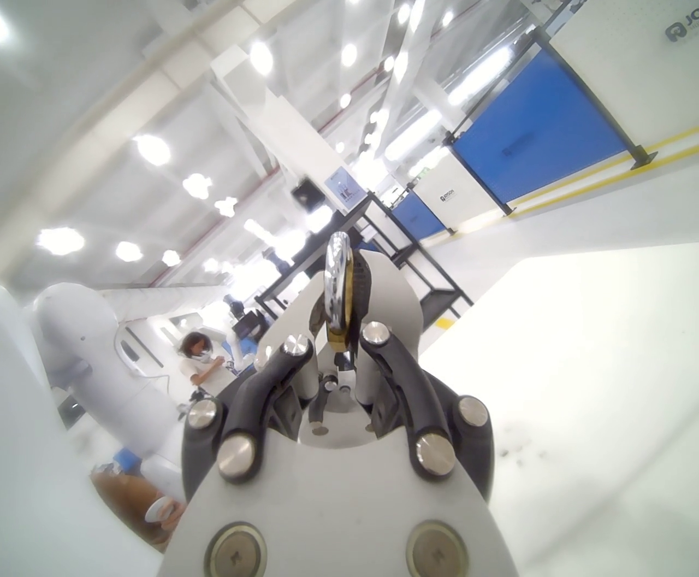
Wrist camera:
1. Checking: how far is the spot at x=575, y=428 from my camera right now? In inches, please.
10
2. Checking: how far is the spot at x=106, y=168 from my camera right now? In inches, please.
107
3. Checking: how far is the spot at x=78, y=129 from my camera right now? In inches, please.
93
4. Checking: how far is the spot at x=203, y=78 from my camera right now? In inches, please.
107
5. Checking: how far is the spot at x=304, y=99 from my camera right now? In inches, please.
157
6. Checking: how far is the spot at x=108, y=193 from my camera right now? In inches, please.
121
